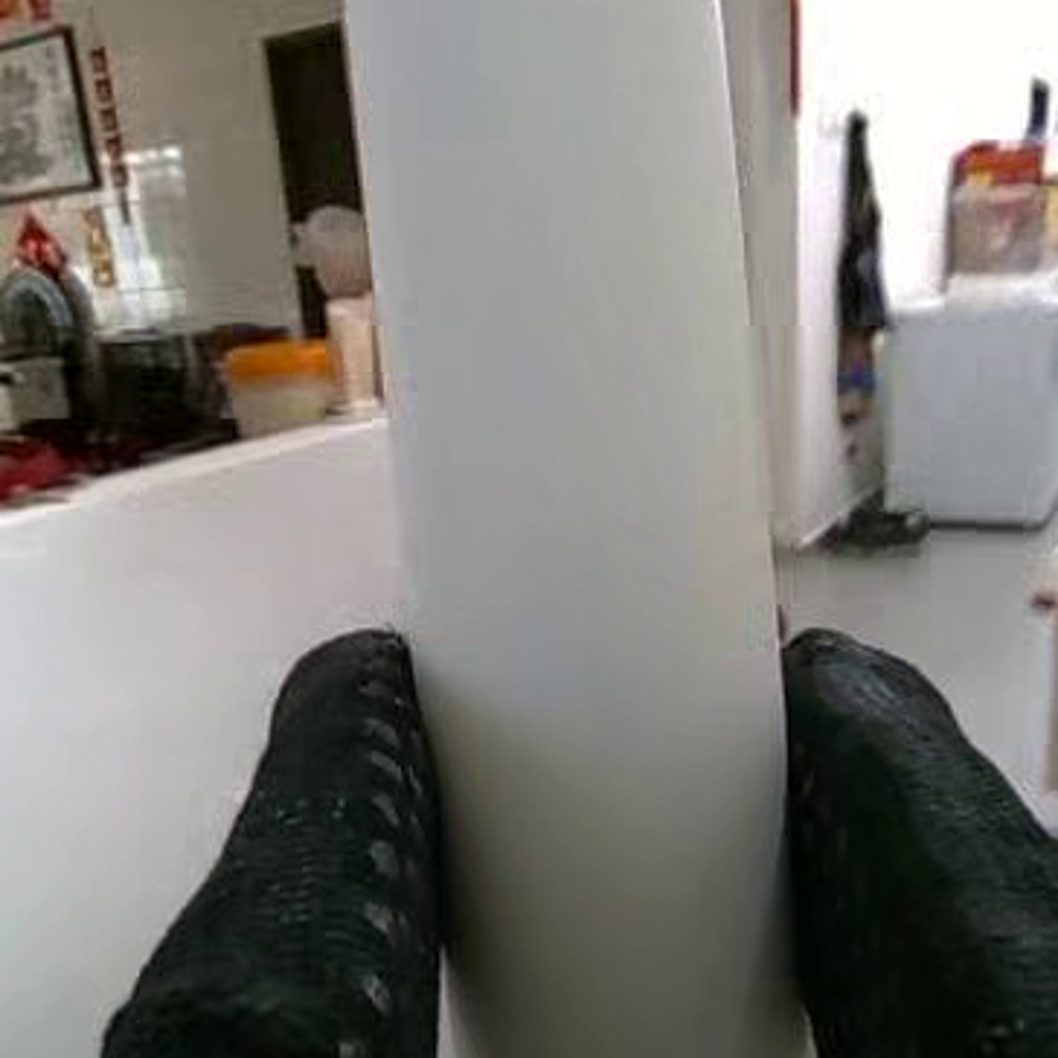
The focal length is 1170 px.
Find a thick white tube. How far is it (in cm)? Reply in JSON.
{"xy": [542, 91], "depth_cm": 7.5}
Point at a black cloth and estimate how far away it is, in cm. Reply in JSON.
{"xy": [326, 841], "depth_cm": 6.9}
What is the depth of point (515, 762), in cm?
8.0
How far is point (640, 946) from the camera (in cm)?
8.0
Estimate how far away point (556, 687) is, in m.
0.079
